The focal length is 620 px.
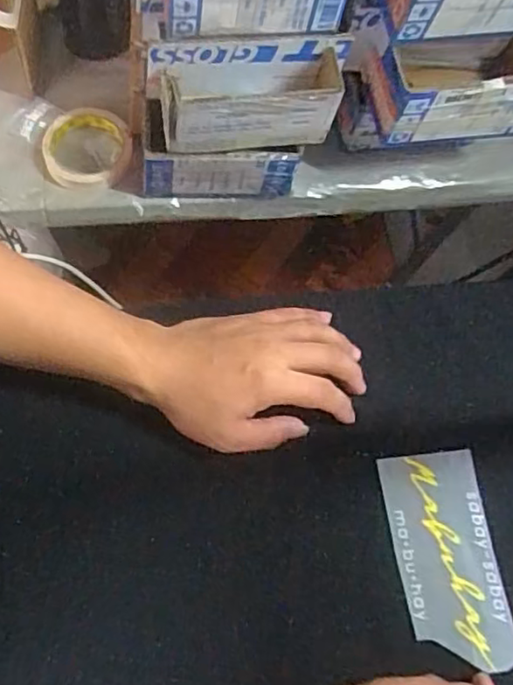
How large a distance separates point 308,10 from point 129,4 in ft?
0.895

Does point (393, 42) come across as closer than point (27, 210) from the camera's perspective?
Yes

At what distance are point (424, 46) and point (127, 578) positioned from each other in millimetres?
570

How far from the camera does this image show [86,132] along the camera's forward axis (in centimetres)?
67.1

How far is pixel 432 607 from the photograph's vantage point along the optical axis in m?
0.446

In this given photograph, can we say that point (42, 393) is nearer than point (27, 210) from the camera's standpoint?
Yes

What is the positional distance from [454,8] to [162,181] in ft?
0.977

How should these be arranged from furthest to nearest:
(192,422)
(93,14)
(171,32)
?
1. (93,14)
2. (171,32)
3. (192,422)

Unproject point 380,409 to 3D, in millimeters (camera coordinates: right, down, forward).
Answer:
(88, 48, 483)

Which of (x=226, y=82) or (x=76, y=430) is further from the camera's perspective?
(x=226, y=82)

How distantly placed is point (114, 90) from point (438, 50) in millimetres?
356

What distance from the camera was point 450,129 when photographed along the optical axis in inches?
24.77

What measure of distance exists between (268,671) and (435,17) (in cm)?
52.4

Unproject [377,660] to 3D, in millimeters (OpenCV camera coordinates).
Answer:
(75, 206, 431)

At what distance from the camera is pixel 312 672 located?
0.427 meters

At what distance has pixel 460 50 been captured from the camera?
0.654m

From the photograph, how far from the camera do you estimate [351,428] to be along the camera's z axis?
1.547 ft

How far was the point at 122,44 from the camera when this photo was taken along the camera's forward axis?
73.4cm

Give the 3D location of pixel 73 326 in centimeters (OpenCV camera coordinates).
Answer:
(-12.1, -1.1, 39.1)

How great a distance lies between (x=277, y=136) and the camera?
58.8 centimetres

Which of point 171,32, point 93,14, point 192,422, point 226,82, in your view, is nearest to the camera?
point 192,422

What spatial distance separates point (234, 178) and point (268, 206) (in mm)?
71

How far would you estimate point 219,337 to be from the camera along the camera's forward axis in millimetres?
436
